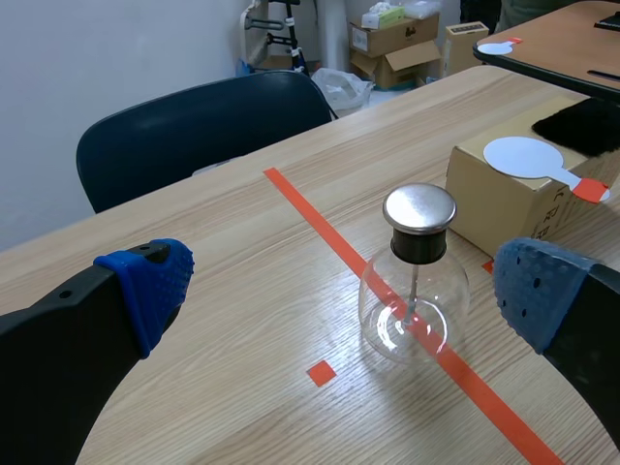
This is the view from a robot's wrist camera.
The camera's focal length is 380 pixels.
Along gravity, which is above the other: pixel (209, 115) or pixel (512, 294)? Pixel (512, 294)
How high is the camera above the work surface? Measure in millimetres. 327 mm
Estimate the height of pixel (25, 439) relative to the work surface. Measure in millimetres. 264 mm
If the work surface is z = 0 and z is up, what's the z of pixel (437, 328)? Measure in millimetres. 46 mm
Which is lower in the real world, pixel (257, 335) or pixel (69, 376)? Pixel (257, 335)
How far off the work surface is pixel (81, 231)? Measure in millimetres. 0 mm
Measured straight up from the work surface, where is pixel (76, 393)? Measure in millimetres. 259 mm
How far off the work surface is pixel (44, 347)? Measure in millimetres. 272 mm
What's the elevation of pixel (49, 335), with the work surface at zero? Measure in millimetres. 273 mm
